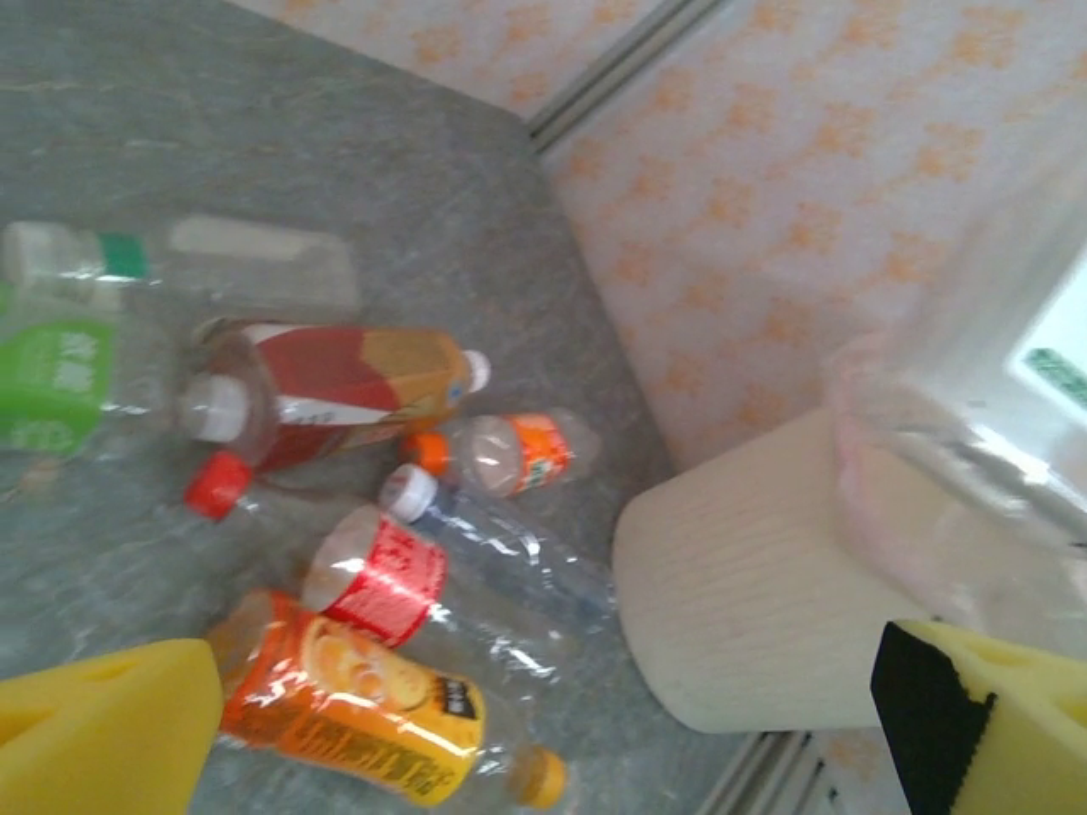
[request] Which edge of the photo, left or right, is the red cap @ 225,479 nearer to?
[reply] left
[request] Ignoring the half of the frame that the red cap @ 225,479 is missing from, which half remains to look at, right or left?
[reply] left
